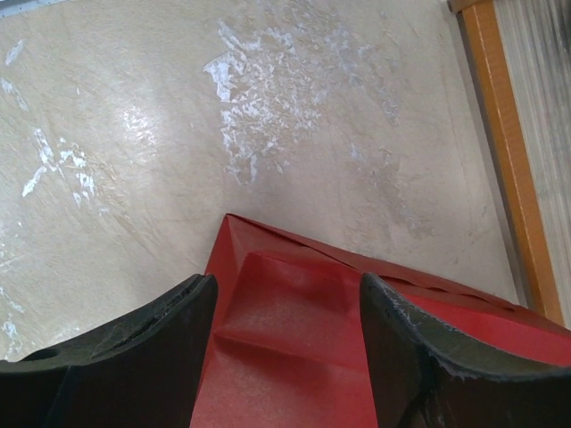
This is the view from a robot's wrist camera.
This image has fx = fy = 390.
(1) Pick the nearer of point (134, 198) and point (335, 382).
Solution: point (335, 382)
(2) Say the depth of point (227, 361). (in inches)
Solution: 6.3 in
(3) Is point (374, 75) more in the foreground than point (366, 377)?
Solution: no
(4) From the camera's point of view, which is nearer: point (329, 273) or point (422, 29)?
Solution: point (329, 273)
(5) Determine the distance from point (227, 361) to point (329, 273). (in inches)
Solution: 2.2 in
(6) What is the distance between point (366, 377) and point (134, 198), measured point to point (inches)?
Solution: 6.0 in
